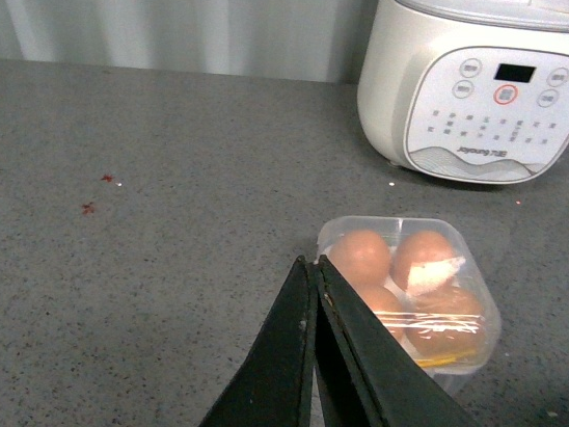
- What is the true 3D distance from the smooth orange-brown egg @ (x=448, y=325) to the white blender @ (x=478, y=84)? Tell me briefly.
- I'd say 224 mm.
- Camera distance of the smooth orange-brown egg @ (x=448, y=325)? Tell me briefly.
- 225 mm from the camera.
- Could a parallel gripper set to 27 mm close around the smooth orange-brown egg @ (x=448, y=325)? Yes or no?
- no
